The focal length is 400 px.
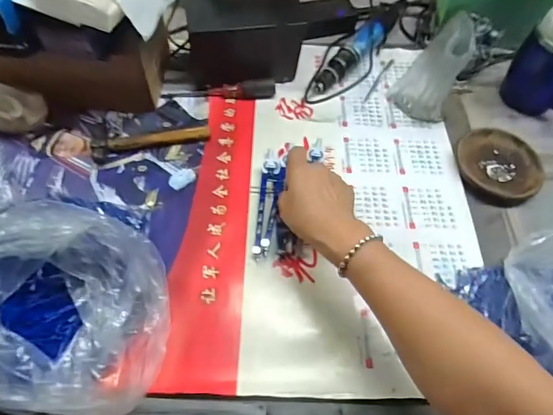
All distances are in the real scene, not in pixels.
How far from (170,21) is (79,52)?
0.225 meters

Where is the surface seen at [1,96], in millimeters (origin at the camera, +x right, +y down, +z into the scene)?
(-352, -142, 515)

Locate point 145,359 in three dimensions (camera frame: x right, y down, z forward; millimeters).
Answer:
(-117, 135, 361)

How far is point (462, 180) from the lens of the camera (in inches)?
20.98

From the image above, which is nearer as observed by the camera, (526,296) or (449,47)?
(526,296)

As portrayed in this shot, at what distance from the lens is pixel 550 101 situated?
1.917 ft

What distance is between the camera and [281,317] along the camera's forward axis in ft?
1.418

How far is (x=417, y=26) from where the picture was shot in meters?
0.702

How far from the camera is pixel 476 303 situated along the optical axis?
0.421 meters

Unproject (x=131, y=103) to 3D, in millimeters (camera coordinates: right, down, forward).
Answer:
(-225, -161, 622)

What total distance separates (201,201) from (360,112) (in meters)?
0.275

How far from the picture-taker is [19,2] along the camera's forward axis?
1.389 ft

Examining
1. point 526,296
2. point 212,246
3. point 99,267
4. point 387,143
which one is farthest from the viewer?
point 387,143

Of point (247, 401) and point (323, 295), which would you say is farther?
point (323, 295)

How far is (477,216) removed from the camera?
49.9cm

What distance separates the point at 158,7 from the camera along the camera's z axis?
0.467 m

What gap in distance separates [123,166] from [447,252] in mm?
421

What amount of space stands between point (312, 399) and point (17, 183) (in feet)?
1.426

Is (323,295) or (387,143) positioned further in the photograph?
(387,143)

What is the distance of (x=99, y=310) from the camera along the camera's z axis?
39.7 centimetres

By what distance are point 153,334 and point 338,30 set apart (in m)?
0.588

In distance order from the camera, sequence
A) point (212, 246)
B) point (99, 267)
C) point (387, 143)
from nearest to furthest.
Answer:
point (99, 267) → point (212, 246) → point (387, 143)

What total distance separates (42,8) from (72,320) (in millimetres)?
328
